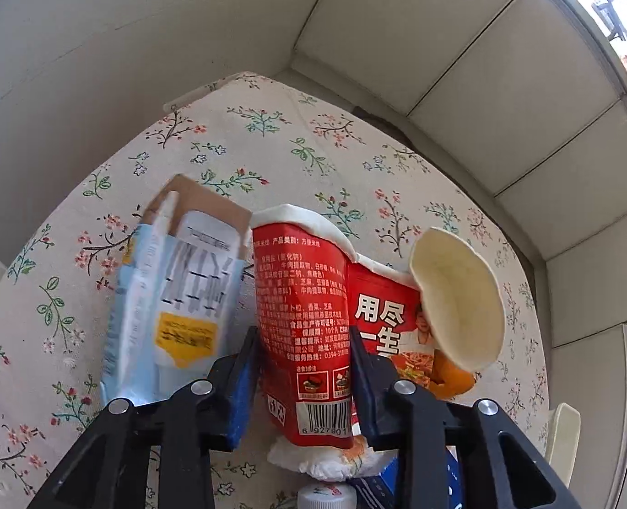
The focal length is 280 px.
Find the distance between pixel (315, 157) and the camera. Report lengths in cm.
22.7 centimetres

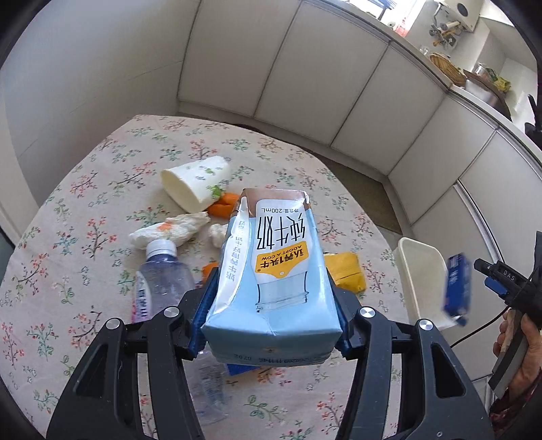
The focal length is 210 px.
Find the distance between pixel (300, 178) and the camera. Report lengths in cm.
38.2 centimetres

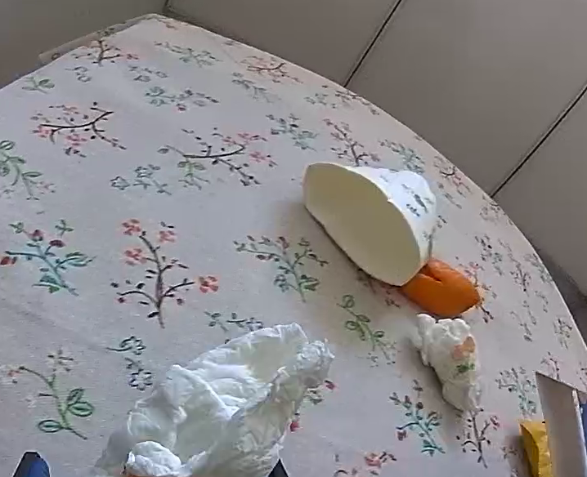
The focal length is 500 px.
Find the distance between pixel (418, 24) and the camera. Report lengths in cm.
90.9 centimetres

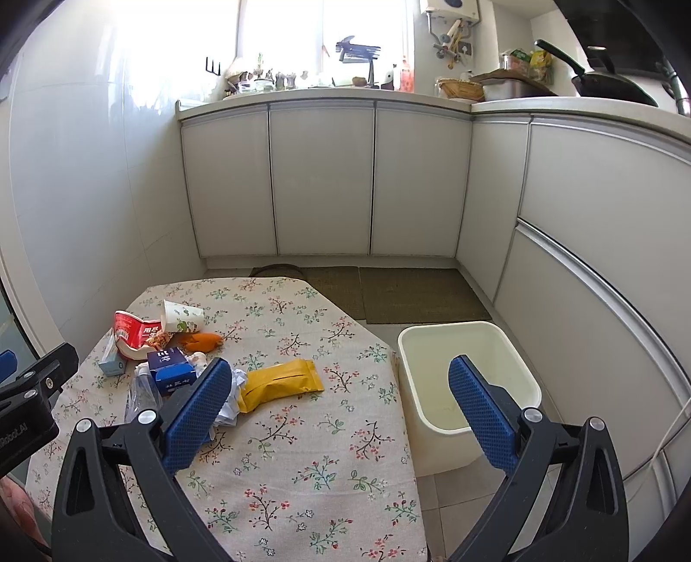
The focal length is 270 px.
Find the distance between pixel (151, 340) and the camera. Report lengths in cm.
38.3 centimetres

